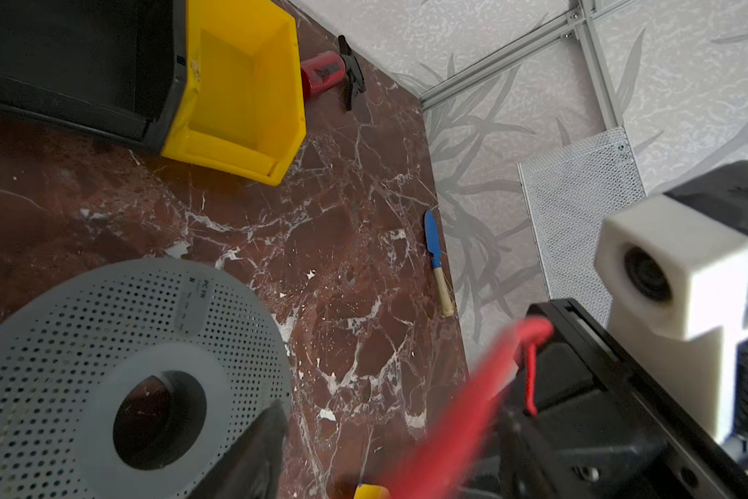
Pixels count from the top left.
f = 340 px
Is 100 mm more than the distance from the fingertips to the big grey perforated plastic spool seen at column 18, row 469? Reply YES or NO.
NO
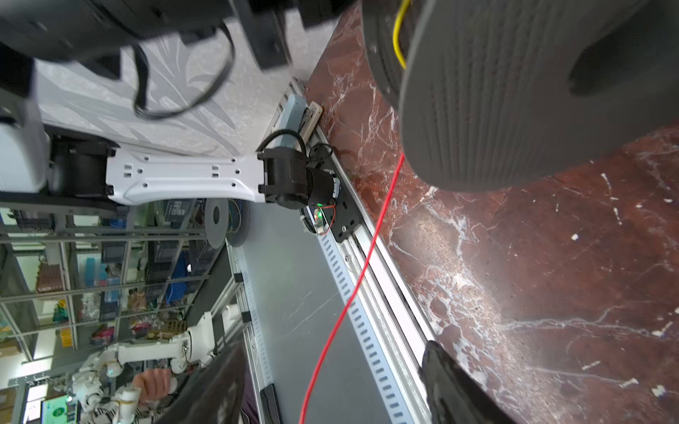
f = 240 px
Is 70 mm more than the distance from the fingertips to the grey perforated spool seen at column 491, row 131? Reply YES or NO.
NO
